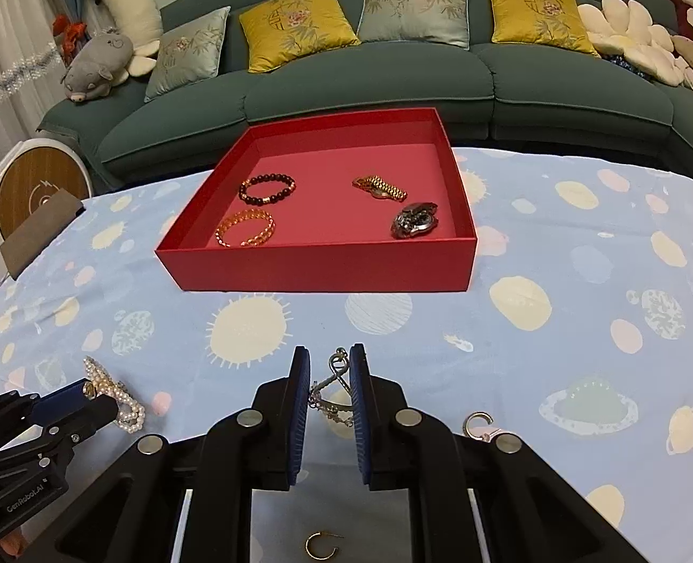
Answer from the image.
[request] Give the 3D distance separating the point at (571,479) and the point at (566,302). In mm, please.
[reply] Approximately 123mm
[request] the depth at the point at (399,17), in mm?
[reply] Approximately 877mm
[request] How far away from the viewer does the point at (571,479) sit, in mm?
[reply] Approximately 123mm
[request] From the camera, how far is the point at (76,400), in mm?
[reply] Approximately 146mm
